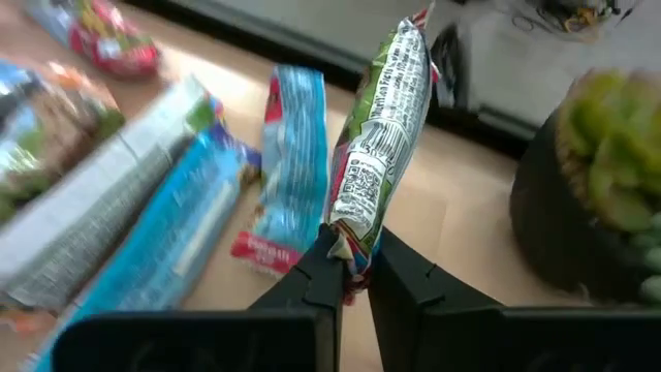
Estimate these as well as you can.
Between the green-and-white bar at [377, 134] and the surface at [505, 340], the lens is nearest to the surface at [505, 340].
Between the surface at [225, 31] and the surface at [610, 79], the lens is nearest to the surface at [610, 79].
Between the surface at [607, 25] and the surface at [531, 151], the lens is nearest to the surface at [531, 151].
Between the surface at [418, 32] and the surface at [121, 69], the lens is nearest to the surface at [418, 32].
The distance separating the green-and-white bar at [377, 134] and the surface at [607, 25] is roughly 2986 millimetres.
